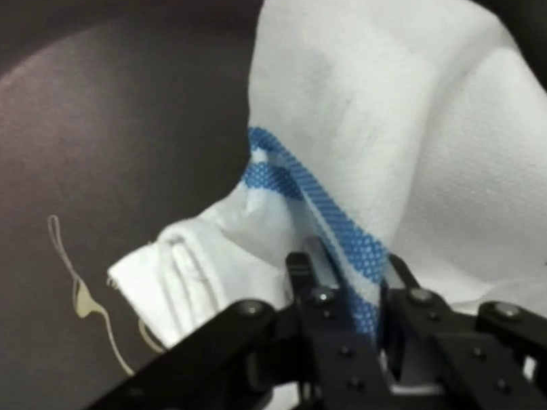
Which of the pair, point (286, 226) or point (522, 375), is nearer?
point (522, 375)

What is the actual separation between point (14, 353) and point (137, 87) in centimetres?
11.5

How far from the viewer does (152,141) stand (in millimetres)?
186

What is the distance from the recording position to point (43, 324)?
0.190 m

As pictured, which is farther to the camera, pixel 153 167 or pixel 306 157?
pixel 153 167

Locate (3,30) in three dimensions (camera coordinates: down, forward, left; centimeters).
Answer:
(-6.5, 18.2, 10.0)

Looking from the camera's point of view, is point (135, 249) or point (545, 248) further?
point (135, 249)

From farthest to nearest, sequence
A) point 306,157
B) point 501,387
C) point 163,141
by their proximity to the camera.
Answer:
point 163,141, point 306,157, point 501,387

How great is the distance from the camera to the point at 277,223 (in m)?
0.177

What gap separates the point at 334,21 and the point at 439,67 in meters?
0.035

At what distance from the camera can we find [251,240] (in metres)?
0.180

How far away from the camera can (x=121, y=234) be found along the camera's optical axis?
188 millimetres

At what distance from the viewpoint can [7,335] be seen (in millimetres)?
190

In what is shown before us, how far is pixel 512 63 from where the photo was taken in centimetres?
15.8

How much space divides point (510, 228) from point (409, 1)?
7.7 cm

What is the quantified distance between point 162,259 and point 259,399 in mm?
78

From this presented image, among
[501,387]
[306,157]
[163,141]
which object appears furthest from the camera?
[163,141]

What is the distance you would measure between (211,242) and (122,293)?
0.137ft

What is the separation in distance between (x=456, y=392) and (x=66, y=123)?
6.38 inches

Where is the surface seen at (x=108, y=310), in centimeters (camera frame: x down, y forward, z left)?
(4.1, 18.9, 6.4)

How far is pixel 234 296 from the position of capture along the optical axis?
0.172m

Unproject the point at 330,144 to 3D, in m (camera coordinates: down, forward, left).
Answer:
(-0.018, 0.153, -0.017)

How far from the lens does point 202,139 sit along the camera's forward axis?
0.607 ft
